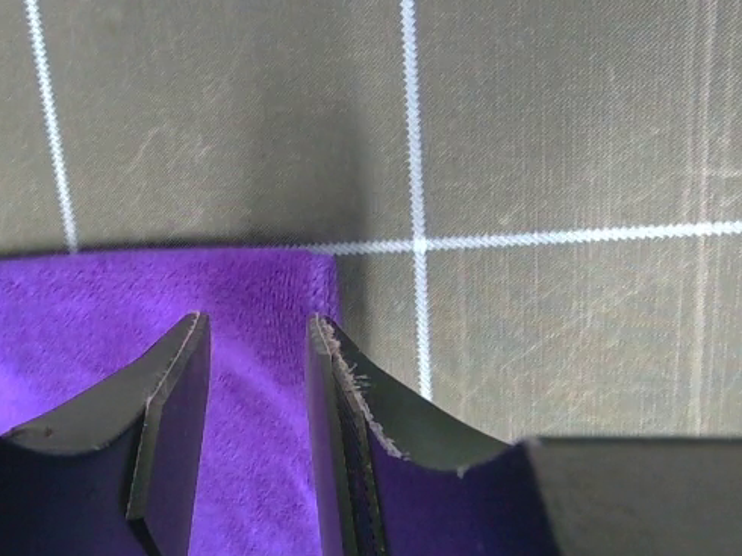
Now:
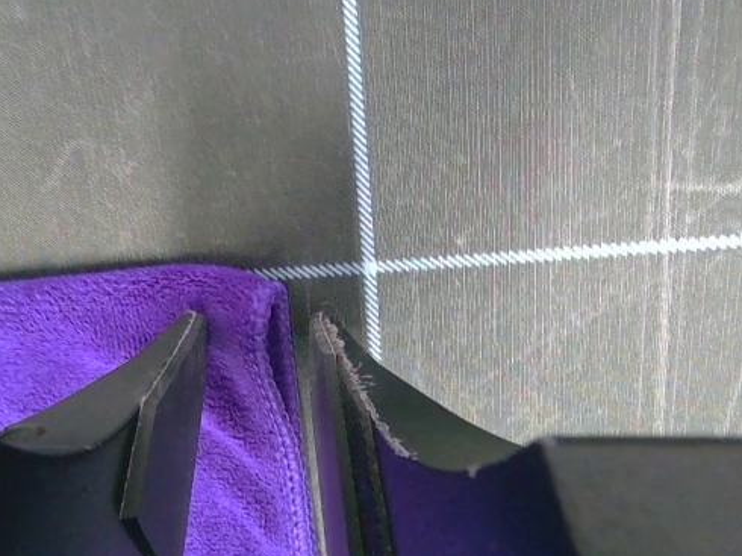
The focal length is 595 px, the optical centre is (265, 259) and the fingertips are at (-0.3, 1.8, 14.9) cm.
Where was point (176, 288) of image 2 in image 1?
[231, 266]
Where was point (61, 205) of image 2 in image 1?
[142, 184]
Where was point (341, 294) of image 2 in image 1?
[391, 270]
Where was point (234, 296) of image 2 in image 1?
[283, 275]
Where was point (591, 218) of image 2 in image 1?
[629, 202]
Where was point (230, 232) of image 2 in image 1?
[293, 210]
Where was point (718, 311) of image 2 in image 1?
out of view
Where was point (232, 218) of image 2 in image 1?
[294, 198]
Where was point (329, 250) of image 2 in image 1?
[382, 228]
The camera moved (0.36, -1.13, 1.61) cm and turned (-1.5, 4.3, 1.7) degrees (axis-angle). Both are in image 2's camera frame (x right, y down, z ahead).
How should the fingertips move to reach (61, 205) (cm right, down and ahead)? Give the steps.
Same point in image 1: (142, 184)
Lens distortion: small
Corrected for the turn = (142, 184) rotated by (1.5, -4.3, -1.7) degrees = (92, 171)
Parallax in y = 171 - 205 = -34 px
Pixels from centre = 171 - 259 = -88 px
Depth = (focal length * move down - pixels from centre * move ahead) / parallax = (595 * (-1.13) - (-88) * 1.61) / (-34) = (-672.35 - (-141.68)) / (-34) = -530.67 / (-34) = 15.6 cm
Right of the camera = (x - centre x) * depth / focal length = (61 - 265) * 15.6 / 595 = -5.3 cm
Down from the camera = (y - centre y) * depth / focal length = (205 - 259) * 15.6 / 595 = -1.4 cm
From the fingertips = (right, down, depth) - fingertips = (-5.3, -1.4, 15.6) - (-0.3, 1.8, 14.9) = (-5.0, -3.2, 0.7) cm
Is that point where the fingertips would close? no
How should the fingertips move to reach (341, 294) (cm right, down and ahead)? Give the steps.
Same point in image 1: (391, 270)
Lens distortion: small
Corrected for the turn = (391, 270) rotated by (1.5, -4.3, -1.7) degrees = (345, 251)
Parallax in y = 251 - 294 = -43 px
Pixels from centre = 251 - 259 = -8 px
Depth = (focal length * move down - pixels from centre * move ahead) / parallax = (595 * (-1.13) - (-8) * 1.61) / (-43) = (-672.35 - (-12.88)) / (-43) = -659.47 / (-43) = 15.3 cm
Right of the camera = (x - centre x) * depth / focal length = (341 - 265) * 15.3 / 595 = 2.0 cm
Down from the camera = (y - centre y) * depth / focal length = (294 - 259) * 15.3 / 595 = 0.9 cm
From the fingertips = (right, down, depth) - fingertips = (2.0, 0.9, 15.3) - (-0.3, 1.8, 14.9) = (2.3, -0.9, 0.4) cm
Is that point where the fingertips would close? maybe
